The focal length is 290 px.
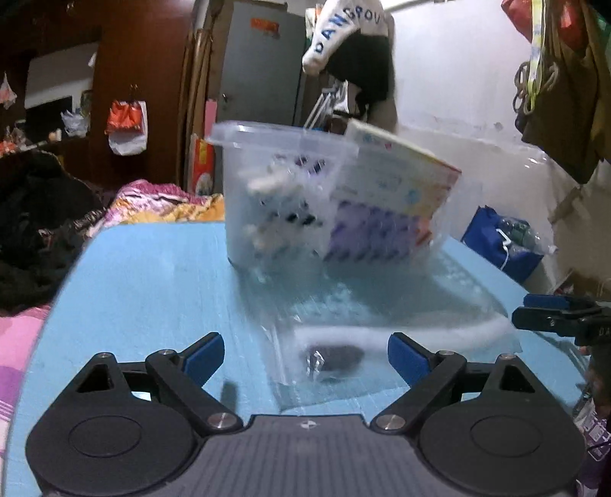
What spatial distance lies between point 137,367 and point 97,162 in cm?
252.1

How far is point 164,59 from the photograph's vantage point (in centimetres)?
153.8

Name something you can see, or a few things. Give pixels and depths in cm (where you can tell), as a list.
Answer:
- clear plastic basket (282, 198)
- clear plastic bag (382, 343)
- light blue table (152, 291): 21.7 cm
- grey door (263, 65): 208.2 cm

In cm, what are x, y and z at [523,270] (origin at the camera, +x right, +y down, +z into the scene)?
(60.6, -0.2, 62.2)

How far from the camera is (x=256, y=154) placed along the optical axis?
0.201m

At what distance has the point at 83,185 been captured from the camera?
95.3 cm

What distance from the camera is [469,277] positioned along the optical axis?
0.348 m

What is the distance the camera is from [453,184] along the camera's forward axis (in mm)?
247

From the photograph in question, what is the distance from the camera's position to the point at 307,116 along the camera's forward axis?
238.5 centimetres

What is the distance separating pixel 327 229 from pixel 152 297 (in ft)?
0.540

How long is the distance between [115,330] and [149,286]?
0.194 ft

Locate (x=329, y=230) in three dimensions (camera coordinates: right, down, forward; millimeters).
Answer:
(22, -38, 258)

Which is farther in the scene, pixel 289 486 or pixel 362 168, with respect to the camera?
pixel 362 168

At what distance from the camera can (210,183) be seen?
7.941ft

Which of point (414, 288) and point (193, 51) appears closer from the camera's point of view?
point (414, 288)

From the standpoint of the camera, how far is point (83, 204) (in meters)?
0.913

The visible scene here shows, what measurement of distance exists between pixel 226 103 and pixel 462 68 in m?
2.061

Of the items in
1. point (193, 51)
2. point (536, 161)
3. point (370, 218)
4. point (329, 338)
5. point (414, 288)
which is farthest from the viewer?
point (193, 51)
